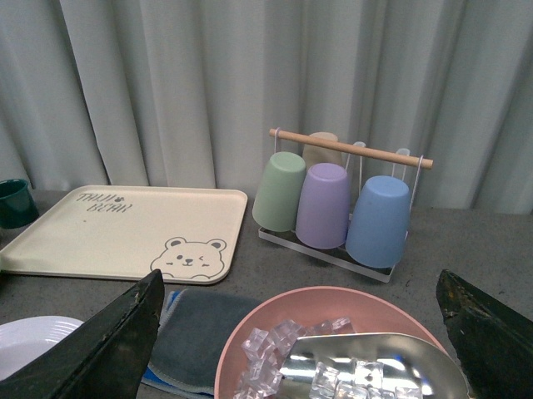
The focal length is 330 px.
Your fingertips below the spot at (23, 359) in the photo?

No

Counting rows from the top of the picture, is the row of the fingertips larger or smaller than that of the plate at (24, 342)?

Smaller

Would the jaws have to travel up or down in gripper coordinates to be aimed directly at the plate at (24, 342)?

Down

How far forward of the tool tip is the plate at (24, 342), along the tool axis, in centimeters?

17.4 centimeters

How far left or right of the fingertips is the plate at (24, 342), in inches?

Left by 11.5 inches

